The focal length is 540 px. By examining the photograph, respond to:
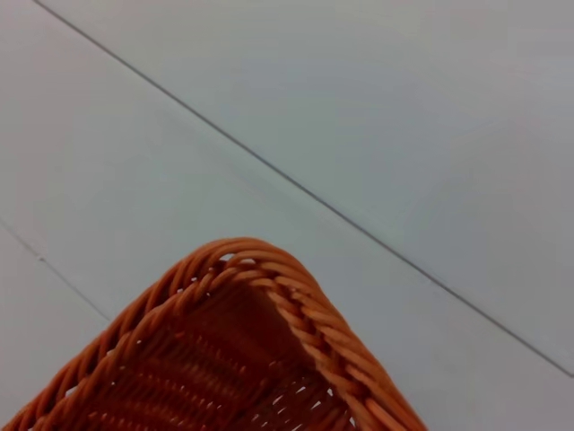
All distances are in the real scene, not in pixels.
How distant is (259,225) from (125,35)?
0.777 feet

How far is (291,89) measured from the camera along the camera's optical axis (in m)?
0.485

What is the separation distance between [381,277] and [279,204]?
0.347 feet

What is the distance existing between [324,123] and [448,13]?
5.32 inches

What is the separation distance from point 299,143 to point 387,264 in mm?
129

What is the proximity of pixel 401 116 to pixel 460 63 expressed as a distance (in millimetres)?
62

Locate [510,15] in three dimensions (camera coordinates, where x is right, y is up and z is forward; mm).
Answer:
(172, 159, 434)

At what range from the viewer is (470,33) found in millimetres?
445

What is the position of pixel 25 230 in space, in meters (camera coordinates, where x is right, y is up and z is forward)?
(-0.253, -0.013, 0.519)

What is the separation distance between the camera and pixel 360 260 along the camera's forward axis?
44.3 cm

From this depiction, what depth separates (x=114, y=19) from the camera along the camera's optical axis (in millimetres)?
531

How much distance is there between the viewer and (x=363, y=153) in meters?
0.457

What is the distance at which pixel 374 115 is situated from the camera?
461 mm

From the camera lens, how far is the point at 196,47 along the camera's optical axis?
1.689ft

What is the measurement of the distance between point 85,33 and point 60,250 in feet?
0.695

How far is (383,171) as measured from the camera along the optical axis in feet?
1.480

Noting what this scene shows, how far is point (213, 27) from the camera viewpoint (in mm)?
514

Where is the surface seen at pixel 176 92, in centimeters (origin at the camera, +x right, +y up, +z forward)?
(-11.0, 11.7, 51.2)
